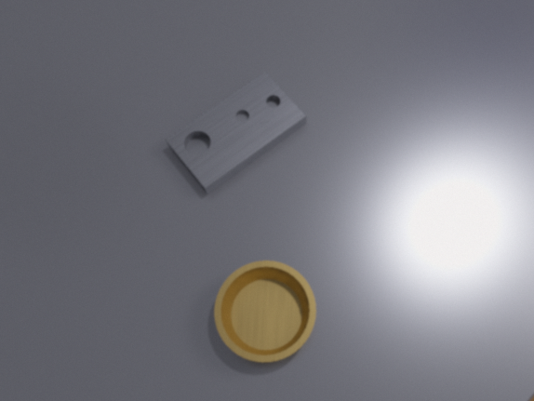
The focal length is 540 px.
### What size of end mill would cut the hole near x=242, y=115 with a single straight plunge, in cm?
1 cm

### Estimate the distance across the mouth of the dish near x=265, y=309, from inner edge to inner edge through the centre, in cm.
6 cm

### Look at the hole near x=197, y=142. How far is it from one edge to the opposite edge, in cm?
2 cm

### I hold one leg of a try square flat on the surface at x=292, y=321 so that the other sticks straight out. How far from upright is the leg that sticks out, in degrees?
0 deg

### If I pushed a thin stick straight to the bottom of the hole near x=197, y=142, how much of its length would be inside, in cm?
1 cm

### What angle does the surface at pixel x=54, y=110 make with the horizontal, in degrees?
0 deg

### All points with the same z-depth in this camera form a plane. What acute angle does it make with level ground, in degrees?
22 deg

